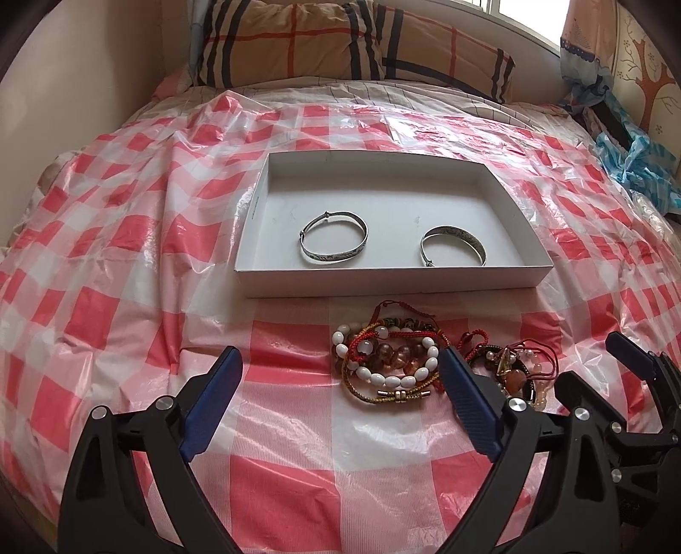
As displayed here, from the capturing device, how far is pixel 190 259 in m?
0.206

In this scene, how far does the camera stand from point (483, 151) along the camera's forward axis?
1.388 feet

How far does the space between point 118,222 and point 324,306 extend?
0.287 metres

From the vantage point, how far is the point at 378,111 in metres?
0.505

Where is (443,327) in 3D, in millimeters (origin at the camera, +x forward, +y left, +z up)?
(192, -82, -39)

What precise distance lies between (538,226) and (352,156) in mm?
248

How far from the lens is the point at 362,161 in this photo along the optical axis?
0.297 m

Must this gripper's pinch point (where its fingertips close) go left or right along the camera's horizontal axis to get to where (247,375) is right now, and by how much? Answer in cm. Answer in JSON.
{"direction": "left", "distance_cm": 6.0}

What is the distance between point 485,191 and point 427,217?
11.8 cm

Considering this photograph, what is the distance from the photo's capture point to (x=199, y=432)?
6.6cm

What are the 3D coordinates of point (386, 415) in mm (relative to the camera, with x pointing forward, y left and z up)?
(148, -30, -87)

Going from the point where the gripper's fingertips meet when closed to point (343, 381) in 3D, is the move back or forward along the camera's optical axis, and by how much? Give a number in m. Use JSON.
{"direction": "forward", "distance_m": 0.030}

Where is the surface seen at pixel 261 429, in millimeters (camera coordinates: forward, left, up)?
(128, 44, -87)

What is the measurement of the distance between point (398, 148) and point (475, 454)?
405mm

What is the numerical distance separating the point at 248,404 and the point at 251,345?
0.043 metres

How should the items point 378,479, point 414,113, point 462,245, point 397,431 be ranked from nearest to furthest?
point 378,479 < point 397,431 < point 462,245 < point 414,113

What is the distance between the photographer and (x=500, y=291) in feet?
0.702

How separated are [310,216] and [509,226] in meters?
0.234

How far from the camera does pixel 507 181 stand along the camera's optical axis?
0.311 m

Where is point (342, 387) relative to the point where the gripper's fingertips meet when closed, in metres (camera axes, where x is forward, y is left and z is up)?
(0.030, -0.003, -0.037)

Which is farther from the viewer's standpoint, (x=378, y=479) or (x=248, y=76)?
(x=248, y=76)

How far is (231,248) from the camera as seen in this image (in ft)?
0.734

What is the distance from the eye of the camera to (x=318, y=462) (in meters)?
0.118

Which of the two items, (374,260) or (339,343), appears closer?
(339,343)

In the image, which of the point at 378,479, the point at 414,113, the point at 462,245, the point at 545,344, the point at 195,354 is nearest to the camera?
the point at 378,479

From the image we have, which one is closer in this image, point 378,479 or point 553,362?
point 378,479

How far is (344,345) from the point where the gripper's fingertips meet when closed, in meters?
0.041
